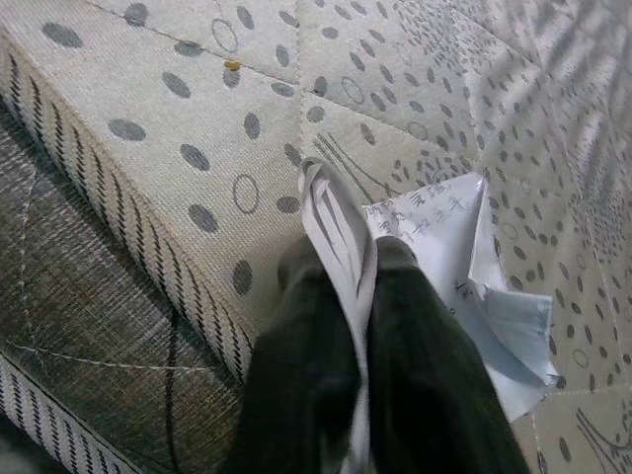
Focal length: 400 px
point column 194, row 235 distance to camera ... 9.9 cm.
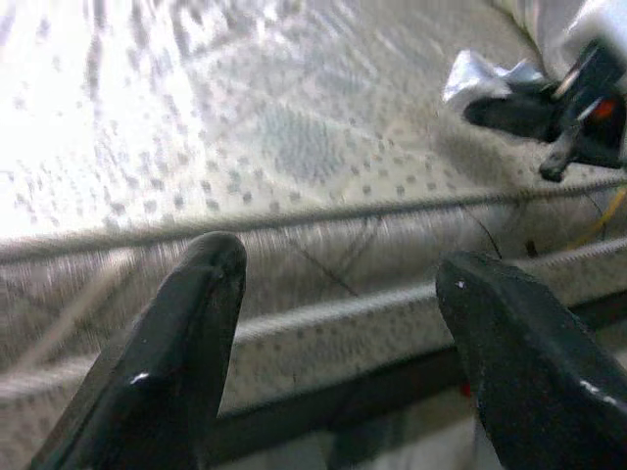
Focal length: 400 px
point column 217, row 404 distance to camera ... 8.1 cm.
